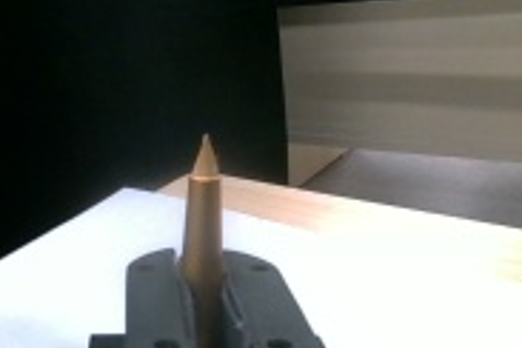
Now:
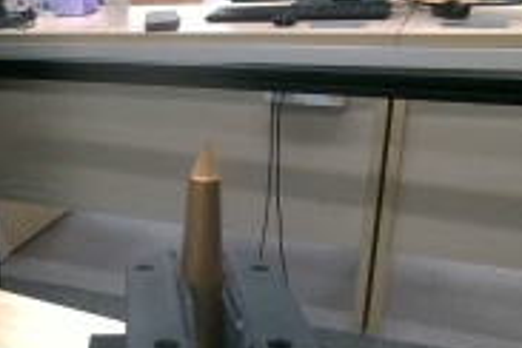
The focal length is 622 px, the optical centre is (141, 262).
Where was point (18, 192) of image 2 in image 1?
[302, 133]
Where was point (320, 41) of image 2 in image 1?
out of view
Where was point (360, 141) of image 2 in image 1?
out of view
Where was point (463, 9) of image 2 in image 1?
out of view
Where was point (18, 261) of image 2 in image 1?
hidden
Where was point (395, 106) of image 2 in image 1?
out of view
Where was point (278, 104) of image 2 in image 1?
out of view
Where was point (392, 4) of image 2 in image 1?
out of view
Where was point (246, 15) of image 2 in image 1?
out of view
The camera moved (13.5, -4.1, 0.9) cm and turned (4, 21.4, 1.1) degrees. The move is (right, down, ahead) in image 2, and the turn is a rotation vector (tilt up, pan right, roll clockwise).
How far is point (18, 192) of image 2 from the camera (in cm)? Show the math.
Same point in image 1: (302, 133)
Lens distortion: small
Without the rotation = (302, 133) rotated by (-4, -21.4, -1.1) degrees = (63, 180)
Parallax in x = 63 - 18 = 45 px
Pixels from centre = 63 - 141 = -78 px
Depth = (focal length · move right - pixels from centre · move ahead) / parallax = (622 · 13.5 - (-78) · 0.9) / 45 = (8397 - (-70.2)) / 45 = 8467.2 / 45 = 188.2 cm
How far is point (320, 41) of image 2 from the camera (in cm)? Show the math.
Same point in image 1: out of view, so can't triangulate
Estimated depth ≈ 126.8 cm
